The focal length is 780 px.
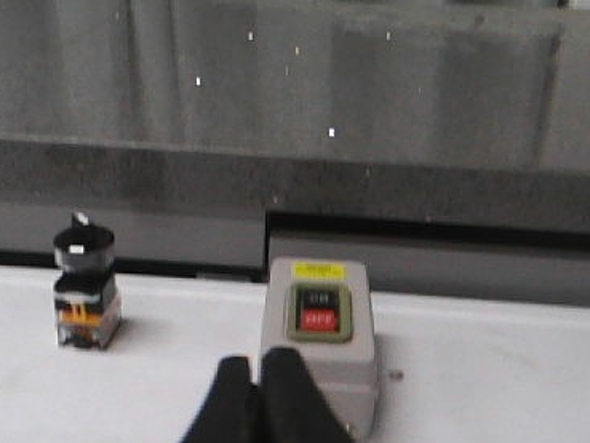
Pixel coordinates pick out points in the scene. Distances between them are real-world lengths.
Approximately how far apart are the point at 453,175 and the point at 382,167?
4.1cm

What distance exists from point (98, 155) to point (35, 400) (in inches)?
6.37

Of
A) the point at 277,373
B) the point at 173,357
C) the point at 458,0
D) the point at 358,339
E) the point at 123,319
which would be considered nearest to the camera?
the point at 277,373

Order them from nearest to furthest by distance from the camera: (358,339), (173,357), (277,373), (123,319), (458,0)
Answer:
1. (277,373)
2. (358,339)
3. (173,357)
4. (123,319)
5. (458,0)

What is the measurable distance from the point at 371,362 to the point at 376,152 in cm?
16.2

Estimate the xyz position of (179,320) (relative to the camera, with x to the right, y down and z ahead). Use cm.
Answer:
(-7.0, 6.0, 47.7)

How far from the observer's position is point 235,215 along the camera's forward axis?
19.97 inches

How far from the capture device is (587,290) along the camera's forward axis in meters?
0.498

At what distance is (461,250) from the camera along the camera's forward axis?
19.56 inches

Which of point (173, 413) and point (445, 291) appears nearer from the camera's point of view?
point (173, 413)

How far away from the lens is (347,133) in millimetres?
517

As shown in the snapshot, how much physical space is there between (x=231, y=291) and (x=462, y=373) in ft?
0.516

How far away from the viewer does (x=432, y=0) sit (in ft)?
3.478

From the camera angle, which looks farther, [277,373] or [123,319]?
[123,319]

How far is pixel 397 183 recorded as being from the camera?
1.556 feet

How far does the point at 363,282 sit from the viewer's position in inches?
16.86

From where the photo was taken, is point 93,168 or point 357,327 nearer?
point 357,327

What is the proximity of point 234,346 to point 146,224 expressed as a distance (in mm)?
115

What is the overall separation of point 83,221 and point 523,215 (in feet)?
0.844

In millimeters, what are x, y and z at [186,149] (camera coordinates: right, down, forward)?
(-68, -45, 485)

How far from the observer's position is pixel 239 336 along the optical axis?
46.2 centimetres

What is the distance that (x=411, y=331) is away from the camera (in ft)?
1.547

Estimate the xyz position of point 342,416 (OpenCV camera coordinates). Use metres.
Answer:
(0.023, 0.092, 0.375)
